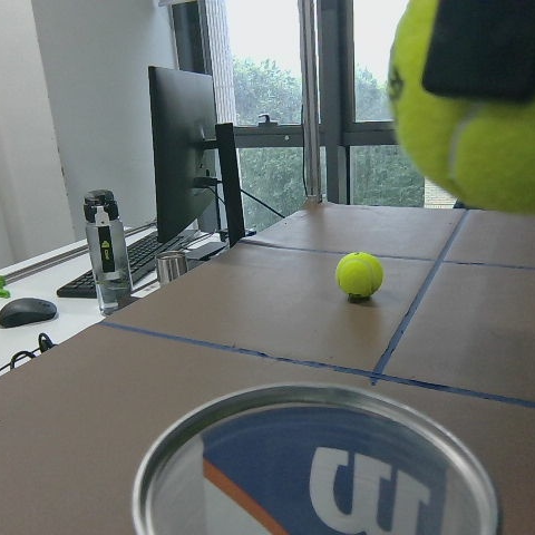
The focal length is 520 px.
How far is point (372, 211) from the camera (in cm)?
129.8
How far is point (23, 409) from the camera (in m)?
0.533
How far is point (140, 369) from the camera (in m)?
0.597
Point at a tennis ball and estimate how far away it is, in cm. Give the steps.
Location: (359, 272)
Edge pixels: (336, 275), (382, 275)
Size in the image = 382 - 336 = 46 px
True size ≈ 6.6 cm
Distance = focal length * true size / size in the image = 520 * 6.6 / 46 = 74.6 cm
